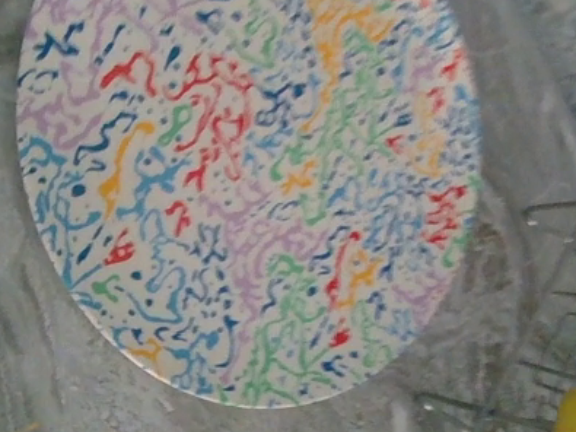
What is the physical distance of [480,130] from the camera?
14.33 inches

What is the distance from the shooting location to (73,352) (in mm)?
220

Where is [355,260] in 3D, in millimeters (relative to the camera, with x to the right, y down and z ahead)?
(34, 23, 299)

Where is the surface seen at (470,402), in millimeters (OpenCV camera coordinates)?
(112, 115, 360)

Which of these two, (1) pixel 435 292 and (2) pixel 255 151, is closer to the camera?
(2) pixel 255 151

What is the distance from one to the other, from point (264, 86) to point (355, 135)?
2.29 inches

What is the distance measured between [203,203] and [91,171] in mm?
51

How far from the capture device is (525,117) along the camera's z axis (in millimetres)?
393

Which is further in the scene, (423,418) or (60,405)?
(423,418)

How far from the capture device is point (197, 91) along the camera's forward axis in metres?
0.247

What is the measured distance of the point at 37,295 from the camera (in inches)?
8.33

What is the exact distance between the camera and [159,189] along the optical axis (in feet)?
0.777

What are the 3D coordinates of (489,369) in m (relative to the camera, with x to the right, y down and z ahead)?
(0.128, 0.098, 0.371)

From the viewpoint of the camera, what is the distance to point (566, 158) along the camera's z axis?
42.2 cm

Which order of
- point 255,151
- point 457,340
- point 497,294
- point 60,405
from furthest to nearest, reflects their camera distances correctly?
1. point 497,294
2. point 457,340
3. point 255,151
4. point 60,405

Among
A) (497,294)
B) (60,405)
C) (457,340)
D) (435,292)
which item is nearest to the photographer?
(60,405)

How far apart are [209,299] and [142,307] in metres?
0.032

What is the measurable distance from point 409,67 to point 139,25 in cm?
15.6

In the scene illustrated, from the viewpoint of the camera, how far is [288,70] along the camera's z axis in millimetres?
274

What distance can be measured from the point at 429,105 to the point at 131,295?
0.199 meters

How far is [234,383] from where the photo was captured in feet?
0.831

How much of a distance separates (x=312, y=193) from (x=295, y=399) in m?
0.098

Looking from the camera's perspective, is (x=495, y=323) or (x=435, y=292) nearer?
(x=435, y=292)
